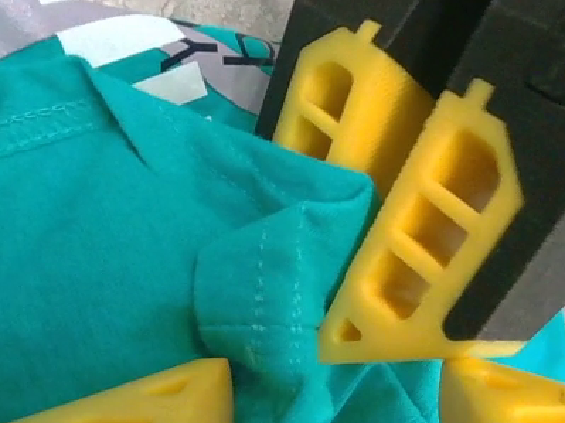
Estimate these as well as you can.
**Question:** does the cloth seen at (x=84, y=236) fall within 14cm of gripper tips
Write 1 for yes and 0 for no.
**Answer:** 1

